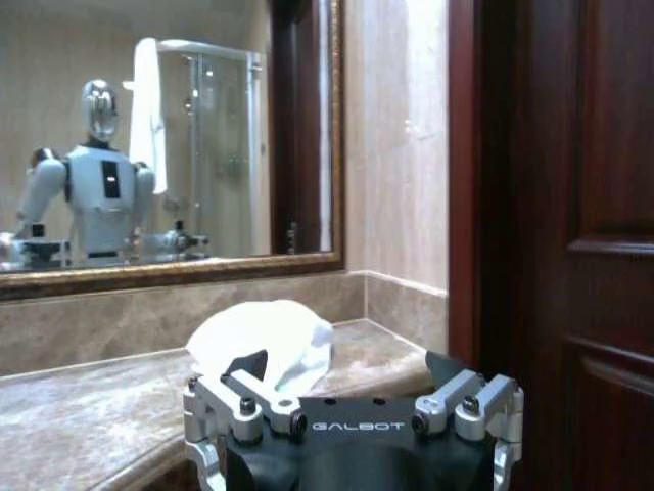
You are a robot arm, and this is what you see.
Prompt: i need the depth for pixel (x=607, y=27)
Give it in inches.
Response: 21.9

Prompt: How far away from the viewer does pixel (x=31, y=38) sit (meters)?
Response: 0.787

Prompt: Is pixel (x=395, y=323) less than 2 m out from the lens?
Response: yes

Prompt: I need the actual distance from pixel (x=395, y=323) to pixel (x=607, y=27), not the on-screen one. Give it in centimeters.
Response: 62.1

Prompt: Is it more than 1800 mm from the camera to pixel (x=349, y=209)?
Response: no

